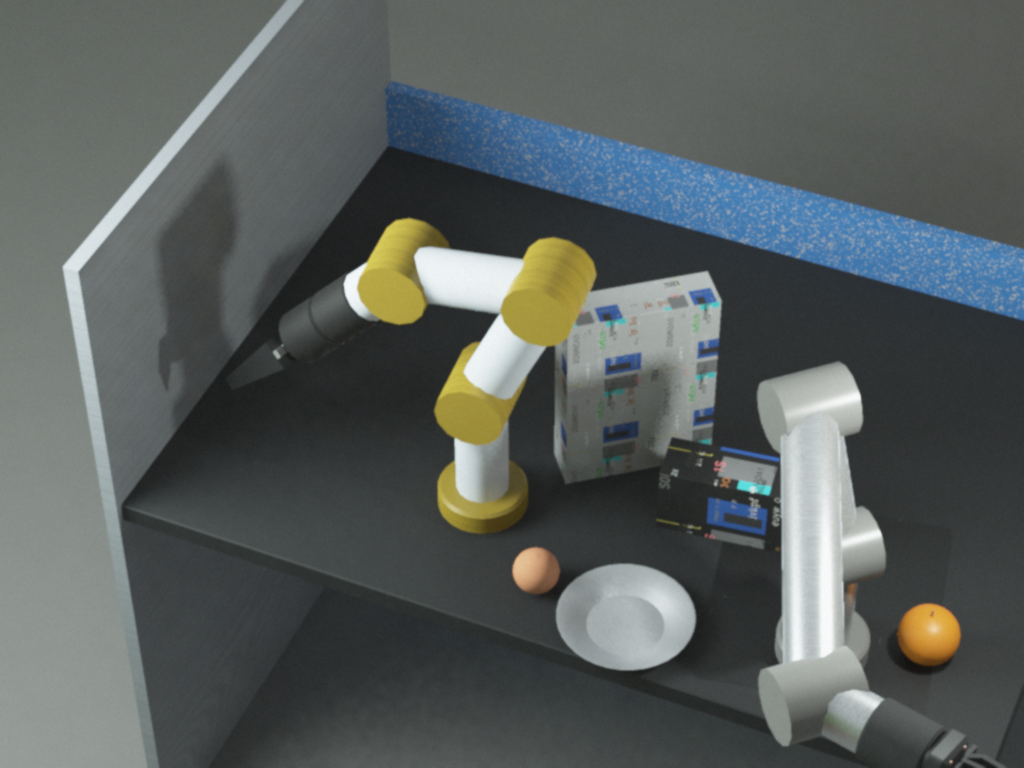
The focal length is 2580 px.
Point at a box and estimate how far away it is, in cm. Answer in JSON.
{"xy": [721, 494], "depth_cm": 317.8}
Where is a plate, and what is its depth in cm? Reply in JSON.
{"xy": [625, 617], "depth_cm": 314.1}
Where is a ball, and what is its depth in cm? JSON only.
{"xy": [536, 570], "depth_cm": 313.5}
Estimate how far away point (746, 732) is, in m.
3.869
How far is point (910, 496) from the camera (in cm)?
328.9
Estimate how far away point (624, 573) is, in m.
3.176
